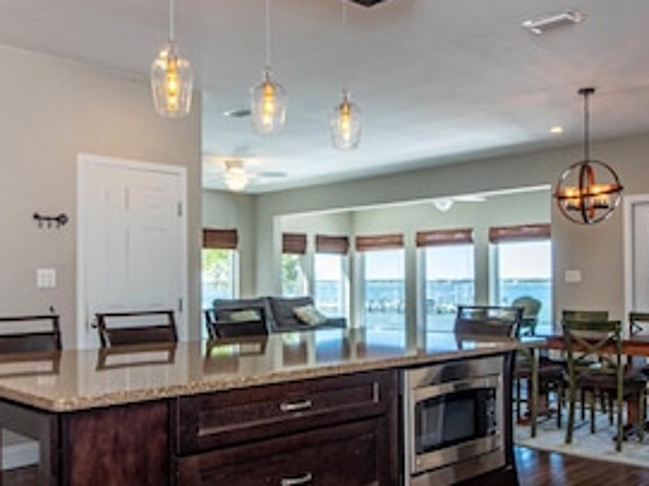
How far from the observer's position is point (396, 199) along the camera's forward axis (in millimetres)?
9486

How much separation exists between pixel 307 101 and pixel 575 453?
3.49 m

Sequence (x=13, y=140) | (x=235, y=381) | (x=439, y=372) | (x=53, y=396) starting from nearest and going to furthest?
(x=53, y=396), (x=235, y=381), (x=439, y=372), (x=13, y=140)

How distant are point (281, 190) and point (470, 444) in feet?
29.2

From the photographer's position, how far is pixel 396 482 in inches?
96.9

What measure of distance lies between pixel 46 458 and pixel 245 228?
10297 mm

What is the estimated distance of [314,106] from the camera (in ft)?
20.1

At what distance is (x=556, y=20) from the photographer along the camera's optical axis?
4.07 m

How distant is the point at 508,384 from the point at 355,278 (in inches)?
361

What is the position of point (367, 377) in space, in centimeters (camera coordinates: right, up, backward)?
(15, -47, -238)

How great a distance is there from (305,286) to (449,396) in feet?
31.1

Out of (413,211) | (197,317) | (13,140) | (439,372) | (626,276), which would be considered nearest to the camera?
(439,372)

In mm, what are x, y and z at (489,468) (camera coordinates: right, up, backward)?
(712, -971, -2884)

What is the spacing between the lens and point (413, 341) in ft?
9.98

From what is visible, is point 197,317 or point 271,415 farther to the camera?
point 197,317

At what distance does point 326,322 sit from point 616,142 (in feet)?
15.7

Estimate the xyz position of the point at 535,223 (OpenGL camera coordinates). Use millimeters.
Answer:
(3114, 256, -10149)

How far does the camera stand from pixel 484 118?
650 cm

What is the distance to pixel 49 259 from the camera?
4.67 metres

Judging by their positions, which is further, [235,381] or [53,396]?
[235,381]

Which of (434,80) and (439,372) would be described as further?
(434,80)

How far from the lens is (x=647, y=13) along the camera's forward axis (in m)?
3.98

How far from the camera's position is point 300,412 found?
2.16 meters
